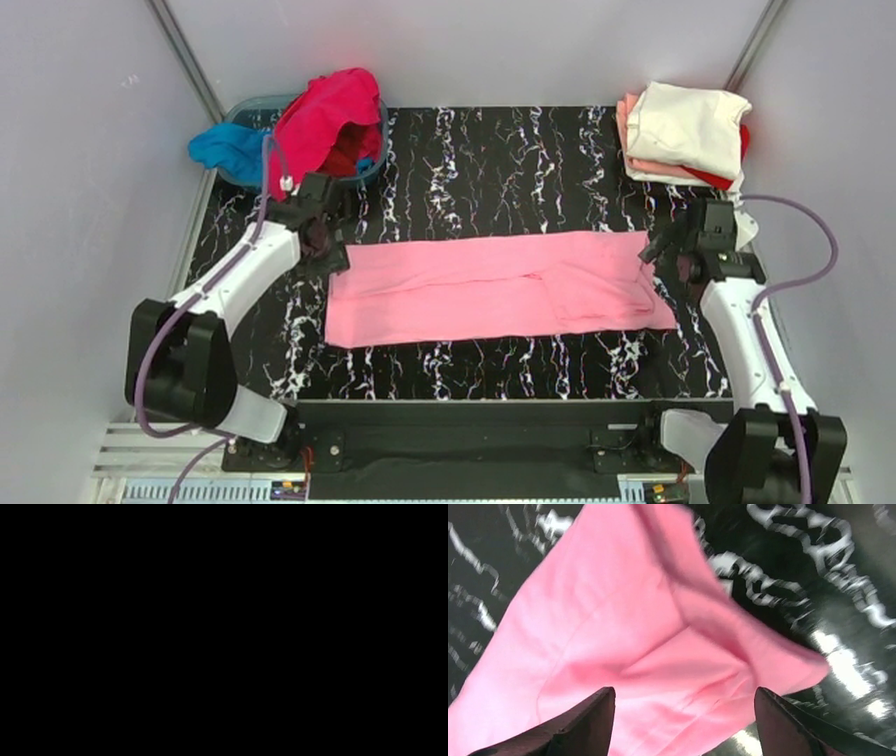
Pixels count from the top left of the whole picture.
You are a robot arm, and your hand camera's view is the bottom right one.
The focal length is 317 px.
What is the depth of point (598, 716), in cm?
11.6
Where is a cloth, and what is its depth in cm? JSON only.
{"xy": [661, 660], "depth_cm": 24.2}
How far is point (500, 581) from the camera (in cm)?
29.6
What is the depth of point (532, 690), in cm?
28.9
